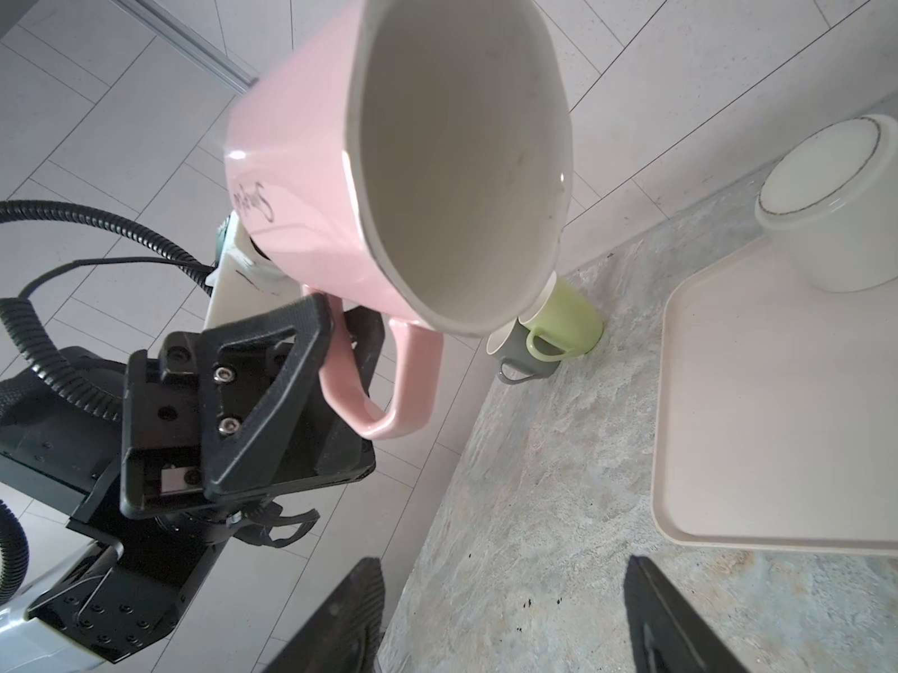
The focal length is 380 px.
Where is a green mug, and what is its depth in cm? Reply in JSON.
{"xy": [563, 321], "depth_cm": 52.9}
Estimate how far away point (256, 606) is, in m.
0.662
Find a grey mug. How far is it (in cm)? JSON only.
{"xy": [507, 349], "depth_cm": 58.2}
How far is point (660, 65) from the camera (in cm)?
41.1
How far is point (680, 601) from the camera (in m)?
0.076
